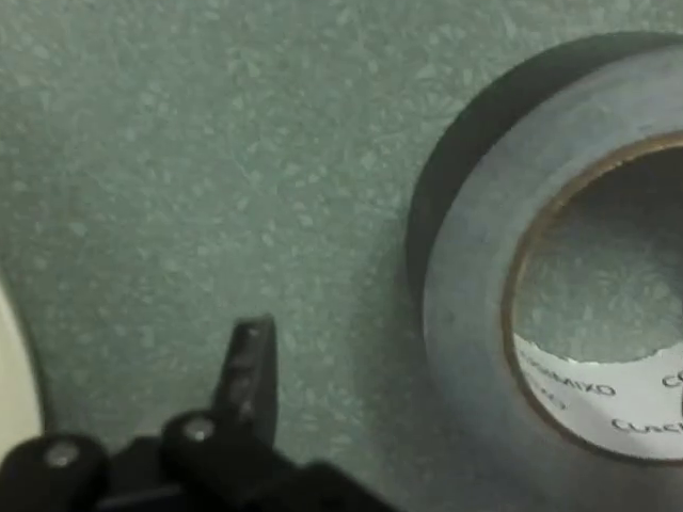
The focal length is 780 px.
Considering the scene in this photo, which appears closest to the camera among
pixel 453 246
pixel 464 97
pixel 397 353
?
pixel 453 246

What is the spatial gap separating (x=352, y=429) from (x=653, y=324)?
96 millimetres

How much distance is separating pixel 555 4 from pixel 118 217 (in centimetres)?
13.3

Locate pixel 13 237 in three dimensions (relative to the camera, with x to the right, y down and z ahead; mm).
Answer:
(-96, -5, 226)

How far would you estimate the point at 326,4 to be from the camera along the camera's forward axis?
0.675 feet

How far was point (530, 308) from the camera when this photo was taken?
9.13 inches

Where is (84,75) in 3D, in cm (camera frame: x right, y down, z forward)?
(-7.0, -4.9, 21.2)

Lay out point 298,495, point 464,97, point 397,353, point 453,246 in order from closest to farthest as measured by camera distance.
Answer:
point 298,495, point 453,246, point 464,97, point 397,353

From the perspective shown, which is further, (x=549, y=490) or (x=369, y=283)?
(x=369, y=283)

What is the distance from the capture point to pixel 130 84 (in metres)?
0.212

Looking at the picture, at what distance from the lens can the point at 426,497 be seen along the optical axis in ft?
0.837

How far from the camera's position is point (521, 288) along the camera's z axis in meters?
0.230

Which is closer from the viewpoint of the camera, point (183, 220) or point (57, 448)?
point (57, 448)

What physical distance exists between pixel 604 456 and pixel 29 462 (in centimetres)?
12.9

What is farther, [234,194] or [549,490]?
[234,194]

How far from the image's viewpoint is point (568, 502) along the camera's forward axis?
18.7 cm

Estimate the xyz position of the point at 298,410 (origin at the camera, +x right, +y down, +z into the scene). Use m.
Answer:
(-0.014, 0.048, 0.244)

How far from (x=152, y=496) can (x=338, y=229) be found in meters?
0.125

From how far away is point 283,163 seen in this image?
219 mm

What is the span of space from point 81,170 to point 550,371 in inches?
5.65

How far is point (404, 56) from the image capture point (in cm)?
21.0

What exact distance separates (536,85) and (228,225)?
9.5 centimetres

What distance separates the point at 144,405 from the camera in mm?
244
